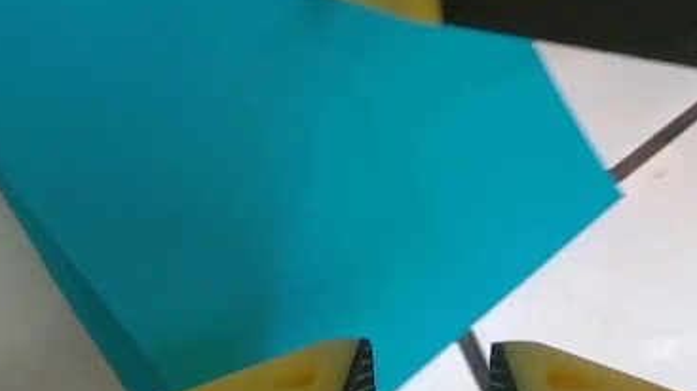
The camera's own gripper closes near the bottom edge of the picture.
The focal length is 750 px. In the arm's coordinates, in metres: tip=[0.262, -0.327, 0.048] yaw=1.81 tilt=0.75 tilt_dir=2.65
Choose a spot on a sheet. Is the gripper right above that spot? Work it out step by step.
Sheet: at (200, 78)
Spot straight below the gripper: (312, 319)
Gap right in the image ≈ -0.019 m
Gap up in the image ≈ 0.040 m
Image right, in the arm's axes = (cos(yaw), sin(yaw)) = (cos(1.81), sin(1.81)) = (-0.237, 0.972)
Image up, in the arm's axes = (-sin(yaw), cos(yaw)) = (-0.972, -0.237)
Move = gap right × image right + gap up × image up = -0.019 × (-0.237, 0.972) + 0.040 × (-0.972, -0.237) = (-0.034, -0.028) m
Goal = tip + move = (0.262, -0.327) + (-0.034, -0.028) = (0.228, -0.355) m
Length of the move = √((-0.034)² + (-0.028)²) = 0.044 m
Lined up (within 0.02 m)? 0.044 ≥ 0.02, so no
